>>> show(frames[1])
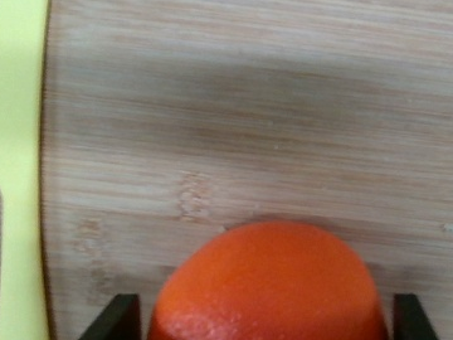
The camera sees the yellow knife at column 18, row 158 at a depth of 17 cm.
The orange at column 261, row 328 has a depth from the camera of 13 cm.
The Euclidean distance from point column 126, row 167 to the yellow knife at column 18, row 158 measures 4 cm.
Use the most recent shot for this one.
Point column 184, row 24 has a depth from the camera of 16 cm.
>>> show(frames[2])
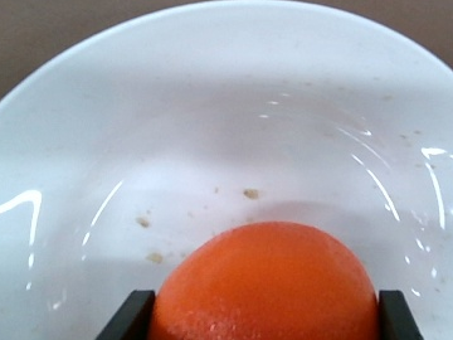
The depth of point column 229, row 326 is 13 cm.
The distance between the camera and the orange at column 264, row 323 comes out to 13 cm.
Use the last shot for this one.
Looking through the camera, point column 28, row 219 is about 20 cm away.
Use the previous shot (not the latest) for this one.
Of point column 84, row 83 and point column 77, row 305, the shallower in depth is point column 84, row 83.
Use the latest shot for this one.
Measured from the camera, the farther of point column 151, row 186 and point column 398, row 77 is point column 151, row 186.
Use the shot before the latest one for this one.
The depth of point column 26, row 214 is 18 cm.
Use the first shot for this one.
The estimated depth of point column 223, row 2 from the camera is 15 cm.
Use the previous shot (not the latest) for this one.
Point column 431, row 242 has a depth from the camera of 17 cm.
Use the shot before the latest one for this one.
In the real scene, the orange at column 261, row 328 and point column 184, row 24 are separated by 9 cm, point to point.
